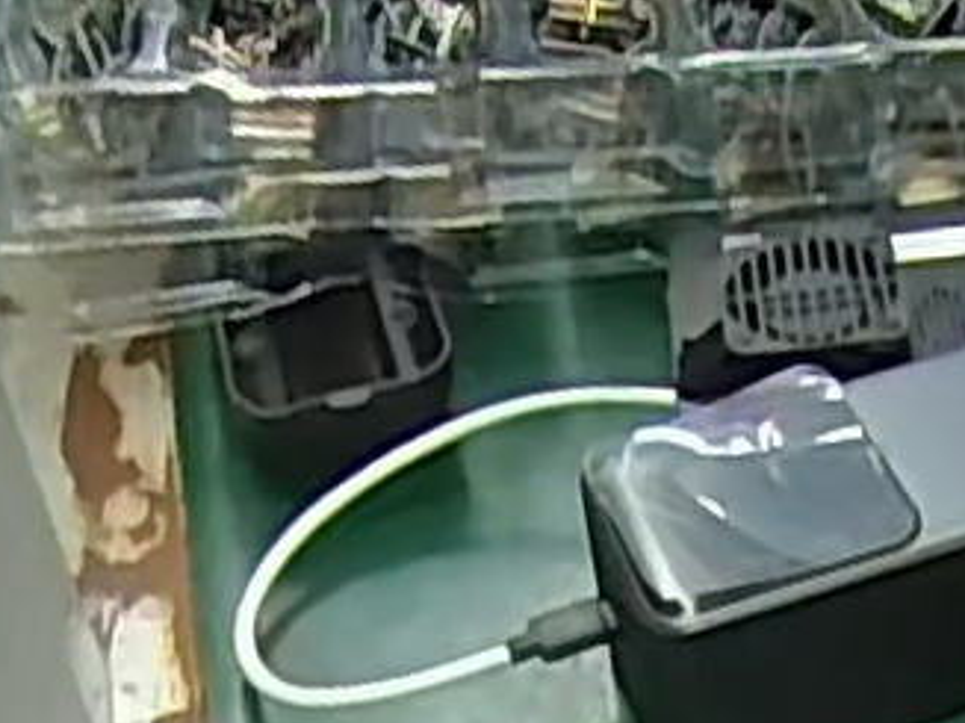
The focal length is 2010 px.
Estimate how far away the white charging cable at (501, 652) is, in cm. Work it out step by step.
Opposite edges: (234, 624), (676, 402)
Actual size ≈ 10.7 cm
Size in pixels = √((676 − 234)² + (624 − 402)²) = 495 px
Distance = focal length × actual size ÷ size in pixels = 2010 × 10.7 ÷ 495 = 43.4 cm
